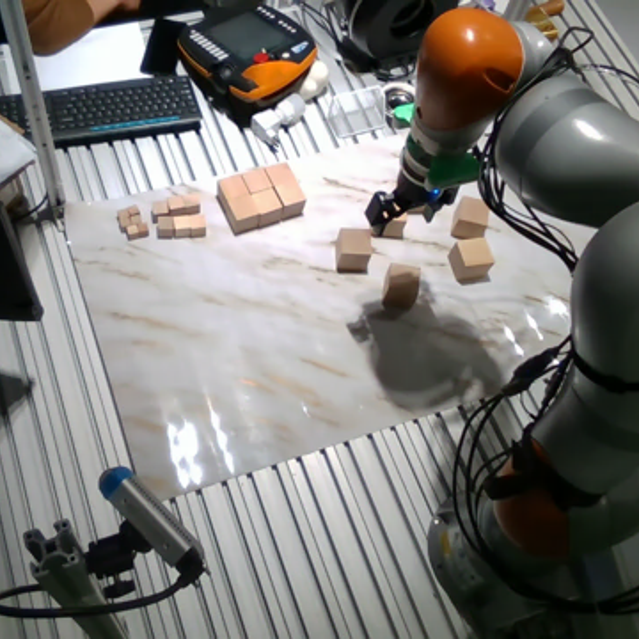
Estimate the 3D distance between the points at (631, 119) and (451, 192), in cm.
45.6
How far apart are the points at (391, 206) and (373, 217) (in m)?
0.035
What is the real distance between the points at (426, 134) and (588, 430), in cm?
44.6
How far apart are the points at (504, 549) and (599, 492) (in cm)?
15.1
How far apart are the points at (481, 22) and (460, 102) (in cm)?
9.4
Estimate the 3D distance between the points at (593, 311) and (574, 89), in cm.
26.5
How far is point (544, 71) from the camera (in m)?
0.995
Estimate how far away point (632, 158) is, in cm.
80.6
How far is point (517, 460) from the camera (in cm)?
96.5
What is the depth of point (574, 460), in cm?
89.9
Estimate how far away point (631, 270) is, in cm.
70.6
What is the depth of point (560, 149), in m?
0.830
